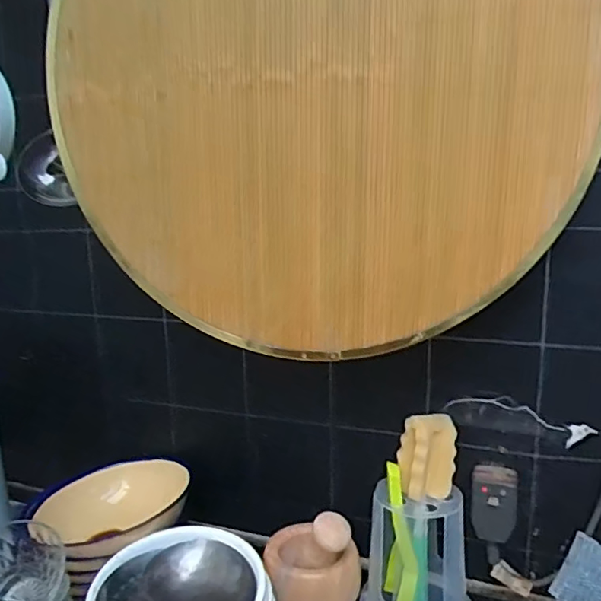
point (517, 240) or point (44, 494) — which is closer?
point (517, 240)

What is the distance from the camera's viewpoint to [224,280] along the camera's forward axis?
1.686ft

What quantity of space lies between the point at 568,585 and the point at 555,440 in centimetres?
16.5

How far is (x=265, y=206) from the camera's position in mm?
495

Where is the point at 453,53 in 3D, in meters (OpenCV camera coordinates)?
(0.119, -0.192, 0.451)

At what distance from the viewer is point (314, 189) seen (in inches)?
19.09

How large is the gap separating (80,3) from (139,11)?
0.053 m

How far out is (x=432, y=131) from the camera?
46.3 centimetres

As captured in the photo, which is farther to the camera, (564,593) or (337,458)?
(337,458)

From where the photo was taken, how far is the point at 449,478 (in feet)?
1.843

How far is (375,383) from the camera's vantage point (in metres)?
0.630

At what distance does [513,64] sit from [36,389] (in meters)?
0.682

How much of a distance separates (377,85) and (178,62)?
0.168 m

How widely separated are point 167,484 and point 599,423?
494 millimetres

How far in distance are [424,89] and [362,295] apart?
174 millimetres

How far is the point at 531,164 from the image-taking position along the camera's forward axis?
460 millimetres

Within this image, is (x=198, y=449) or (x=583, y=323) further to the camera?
(x=198, y=449)

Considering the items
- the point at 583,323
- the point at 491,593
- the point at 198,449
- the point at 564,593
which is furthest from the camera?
the point at 198,449

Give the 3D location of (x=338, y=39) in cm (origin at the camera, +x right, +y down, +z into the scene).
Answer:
(3.0, -20.7, 45.9)

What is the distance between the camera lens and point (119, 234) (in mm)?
514

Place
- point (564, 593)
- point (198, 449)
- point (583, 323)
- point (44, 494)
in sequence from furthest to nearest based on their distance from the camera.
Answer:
1. point (198, 449)
2. point (44, 494)
3. point (583, 323)
4. point (564, 593)

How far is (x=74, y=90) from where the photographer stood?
49.5 centimetres

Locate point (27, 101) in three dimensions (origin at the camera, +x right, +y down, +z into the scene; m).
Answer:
(-0.327, -0.238, 0.681)
